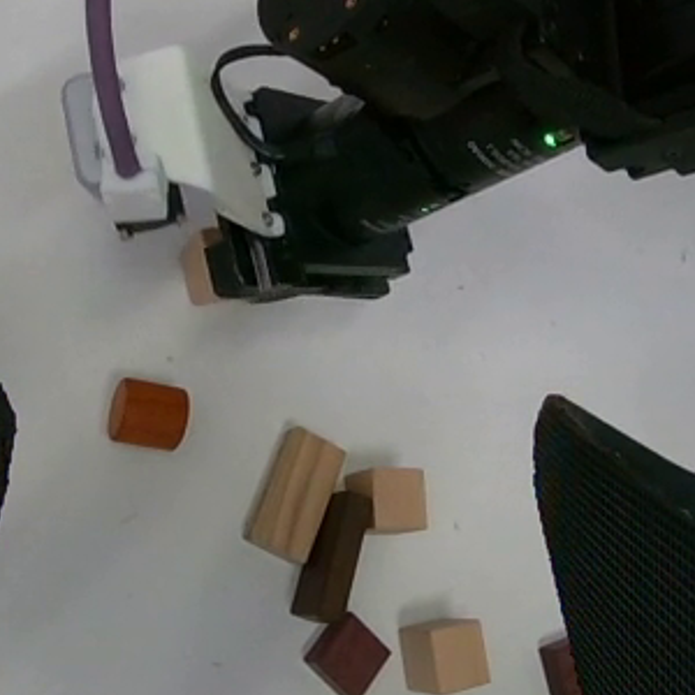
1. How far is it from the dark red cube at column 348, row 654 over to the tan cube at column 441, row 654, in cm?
4.5cm
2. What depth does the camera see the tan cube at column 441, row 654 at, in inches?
16.9in
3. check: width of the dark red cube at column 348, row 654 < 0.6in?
no
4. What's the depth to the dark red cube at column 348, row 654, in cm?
42.5cm
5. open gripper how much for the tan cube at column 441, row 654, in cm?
4.1cm
